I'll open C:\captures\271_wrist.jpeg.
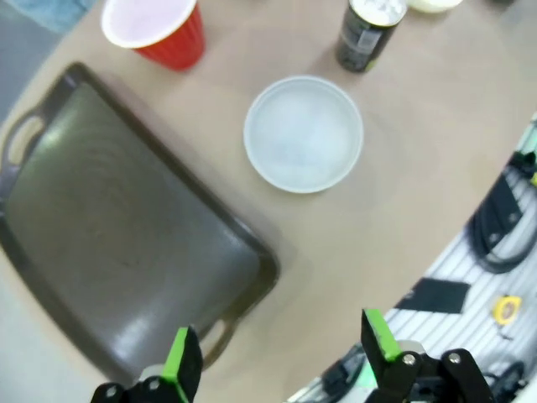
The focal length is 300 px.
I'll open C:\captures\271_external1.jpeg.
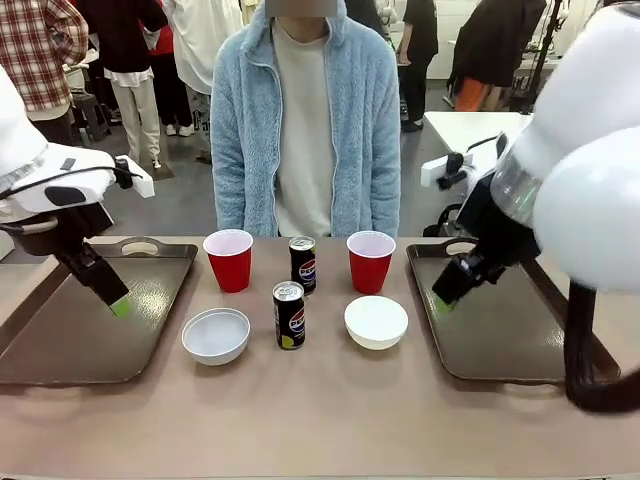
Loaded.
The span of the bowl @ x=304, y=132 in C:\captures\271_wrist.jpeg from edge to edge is 12.8 cm.
